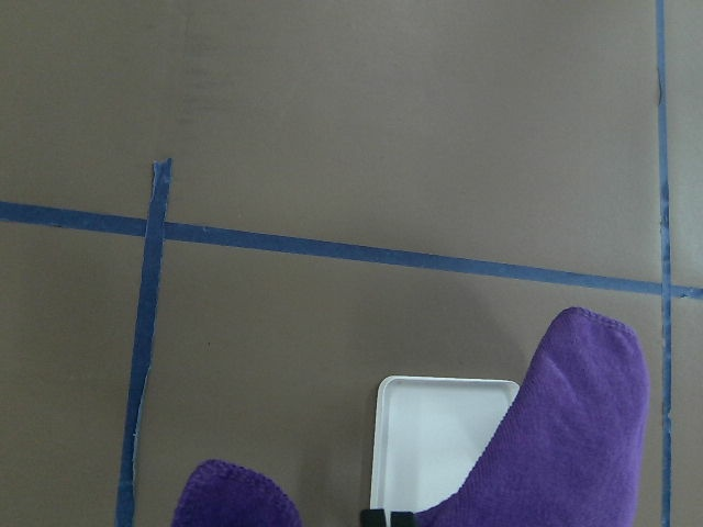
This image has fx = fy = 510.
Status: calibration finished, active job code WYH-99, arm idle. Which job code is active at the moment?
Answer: The active job code is WYH-99.
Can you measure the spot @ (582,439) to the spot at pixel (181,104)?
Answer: about 283 mm
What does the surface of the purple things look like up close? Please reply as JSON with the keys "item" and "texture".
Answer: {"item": "purple things", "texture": "fuzzy, like fabric"}
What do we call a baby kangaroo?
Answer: A baby kangaroo is called a joey.
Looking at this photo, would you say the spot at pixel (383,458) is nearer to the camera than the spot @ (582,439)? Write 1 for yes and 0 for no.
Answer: 0
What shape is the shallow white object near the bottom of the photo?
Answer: It looks like a rectangle with rounded corners.
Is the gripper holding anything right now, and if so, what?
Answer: Nothing that can be seen
